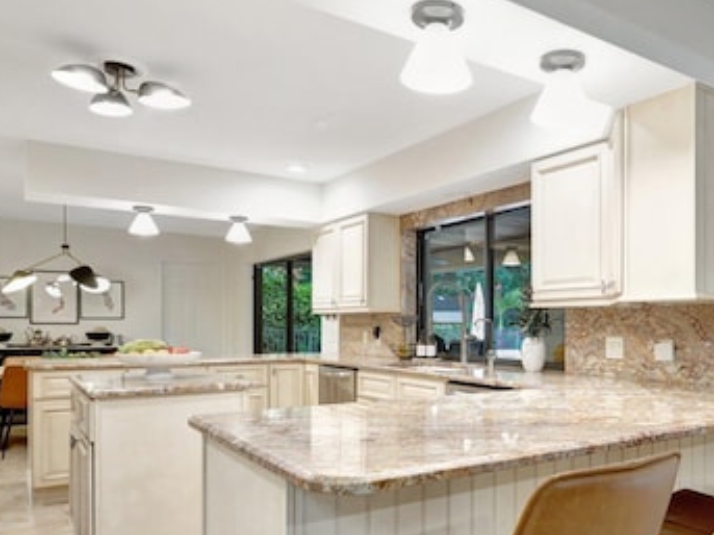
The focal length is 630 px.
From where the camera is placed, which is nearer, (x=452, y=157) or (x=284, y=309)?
(x=452, y=157)

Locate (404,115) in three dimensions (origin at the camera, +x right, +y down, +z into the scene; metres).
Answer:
(0.30, -0.87, 3.76)

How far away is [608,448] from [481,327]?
297 centimetres

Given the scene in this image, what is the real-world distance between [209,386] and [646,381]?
207 cm

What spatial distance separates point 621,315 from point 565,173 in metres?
0.79

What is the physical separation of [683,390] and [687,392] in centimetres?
9

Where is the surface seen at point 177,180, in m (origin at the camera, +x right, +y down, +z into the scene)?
(-1.27, -0.61, 5.03)

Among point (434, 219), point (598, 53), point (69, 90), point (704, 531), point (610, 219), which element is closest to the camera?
point (704, 531)

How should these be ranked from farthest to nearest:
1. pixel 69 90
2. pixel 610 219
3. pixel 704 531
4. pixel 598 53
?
1. pixel 69 90
2. pixel 610 219
3. pixel 598 53
4. pixel 704 531

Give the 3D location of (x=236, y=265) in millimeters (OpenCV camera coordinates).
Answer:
(-1602, 14, 9224)

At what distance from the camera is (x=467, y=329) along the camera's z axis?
4321mm

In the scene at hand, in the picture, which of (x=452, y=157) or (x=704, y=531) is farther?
(x=452, y=157)

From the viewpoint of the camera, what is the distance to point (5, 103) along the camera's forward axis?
3.93 m

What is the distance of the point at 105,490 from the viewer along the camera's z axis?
2805 mm

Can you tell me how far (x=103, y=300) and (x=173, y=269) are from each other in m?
0.95

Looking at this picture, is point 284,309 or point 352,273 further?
point 284,309

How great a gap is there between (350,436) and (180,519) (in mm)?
1808

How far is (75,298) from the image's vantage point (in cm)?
868

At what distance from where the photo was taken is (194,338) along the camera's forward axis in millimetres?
9195

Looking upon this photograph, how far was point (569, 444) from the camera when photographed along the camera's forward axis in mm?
1350

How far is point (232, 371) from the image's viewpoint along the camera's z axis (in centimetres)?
505

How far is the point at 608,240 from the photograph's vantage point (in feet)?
8.79

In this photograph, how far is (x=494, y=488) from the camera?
1.60 m
